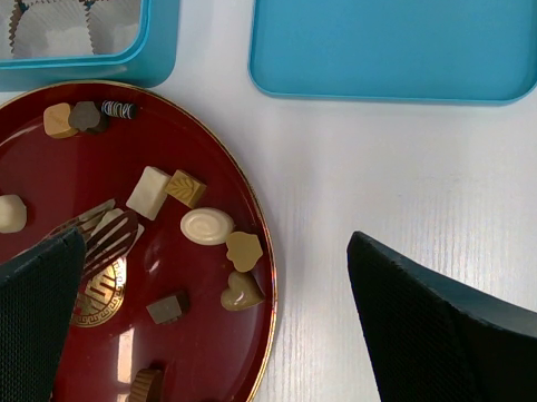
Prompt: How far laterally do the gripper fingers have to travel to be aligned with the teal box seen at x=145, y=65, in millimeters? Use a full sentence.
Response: For the fingers to line up with the teal box seen at x=145, y=65, the hand should shift 52 millimeters left.

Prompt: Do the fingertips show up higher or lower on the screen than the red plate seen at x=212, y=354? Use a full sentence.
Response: In the image, the fingertips appear higher than the red plate seen at x=212, y=354.

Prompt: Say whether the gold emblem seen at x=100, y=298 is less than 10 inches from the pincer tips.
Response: Yes.

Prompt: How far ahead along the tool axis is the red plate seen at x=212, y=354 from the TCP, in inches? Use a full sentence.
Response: Along the gripper's pointing direction, the red plate seen at x=212, y=354 lies ahead of the fingertips by 1.0 inches.

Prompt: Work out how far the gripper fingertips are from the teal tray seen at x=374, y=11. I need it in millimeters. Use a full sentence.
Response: The teal tray seen at x=374, y=11 sits 238 millimeters from the gripper's fingertips.

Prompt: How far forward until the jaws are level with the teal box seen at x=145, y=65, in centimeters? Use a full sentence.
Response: Counting only the direction the gripper points, the teal box seen at x=145, y=65 is ahead of the jaw tips by 18.2 centimeters.

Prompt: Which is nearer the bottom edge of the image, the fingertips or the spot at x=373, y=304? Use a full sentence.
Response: The spot at x=373, y=304 is nearer the bottom of the image than the fingertips.

